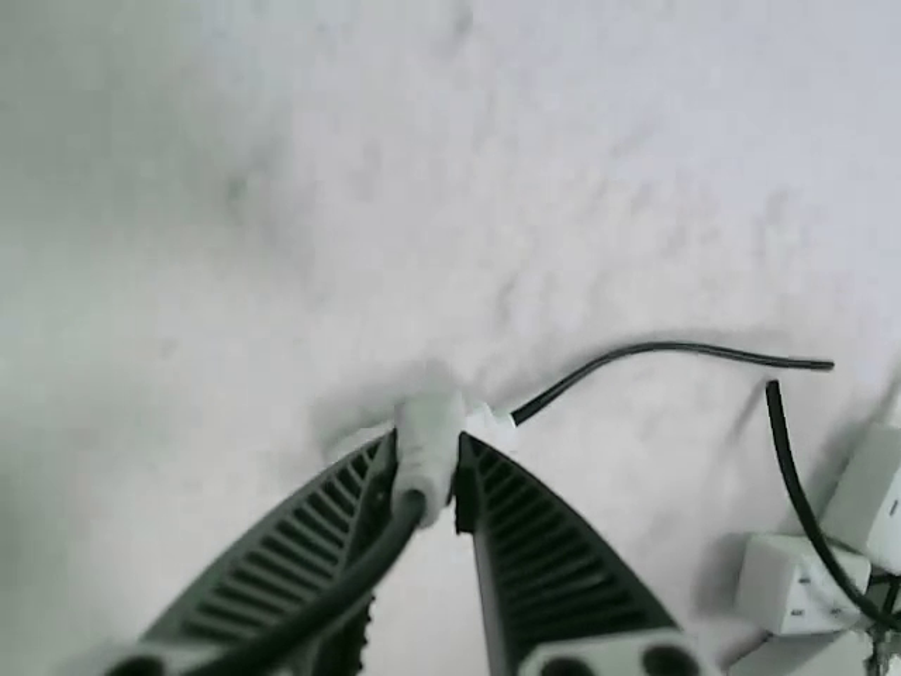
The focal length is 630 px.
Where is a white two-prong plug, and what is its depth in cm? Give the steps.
Location: (427, 430)
Edges: (397, 458), (456, 460)
Span in the image = √((456 − 397)² + (460 − 458)²) = 59 px
True span ≈ 1.2 cm
Distance from the camera = focal length × true span ÷ span in the image = 630 × 1.2 ÷ 59 = 12.8 cm
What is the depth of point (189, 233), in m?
0.182
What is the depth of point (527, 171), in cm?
21.0
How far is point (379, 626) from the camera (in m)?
0.203
